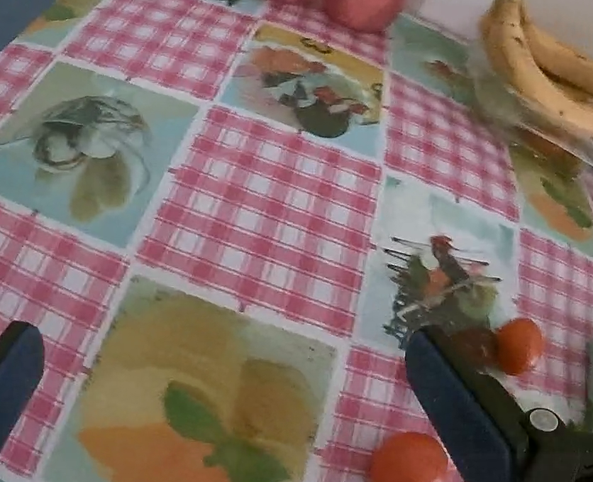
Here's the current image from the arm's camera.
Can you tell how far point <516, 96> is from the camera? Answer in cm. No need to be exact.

32 centimetres

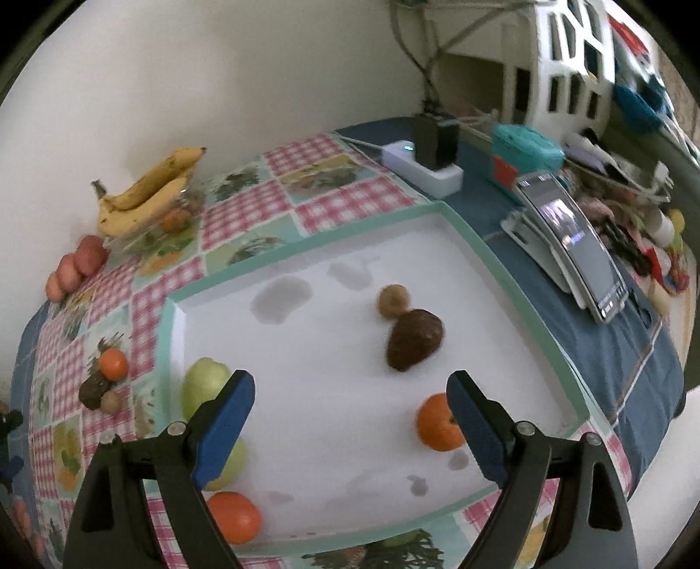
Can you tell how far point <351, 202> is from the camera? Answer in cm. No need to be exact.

29 centimetres

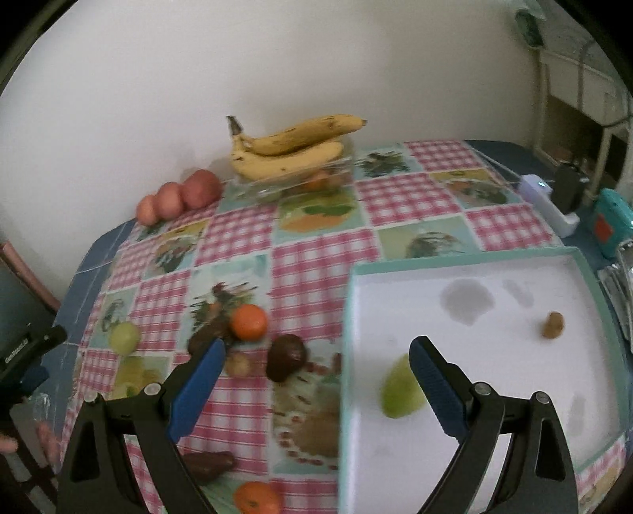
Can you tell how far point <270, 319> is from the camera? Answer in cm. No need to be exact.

24 centimetres

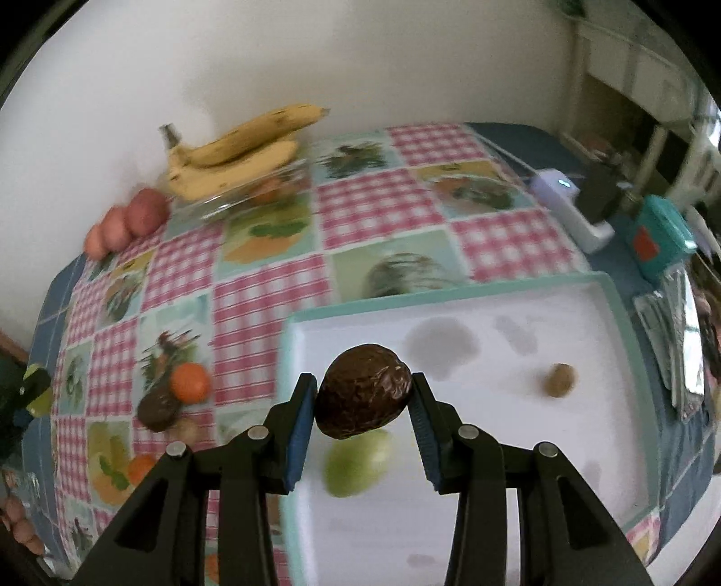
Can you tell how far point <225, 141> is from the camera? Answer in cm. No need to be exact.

26 centimetres

